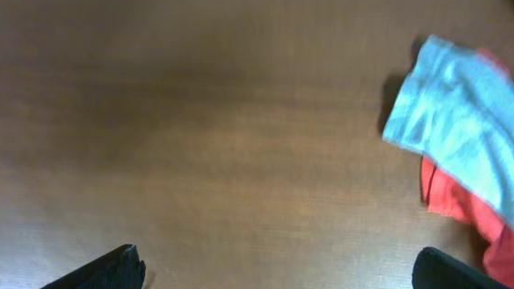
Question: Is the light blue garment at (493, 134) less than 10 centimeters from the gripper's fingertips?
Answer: No

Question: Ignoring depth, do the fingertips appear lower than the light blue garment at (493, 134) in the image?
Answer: Yes

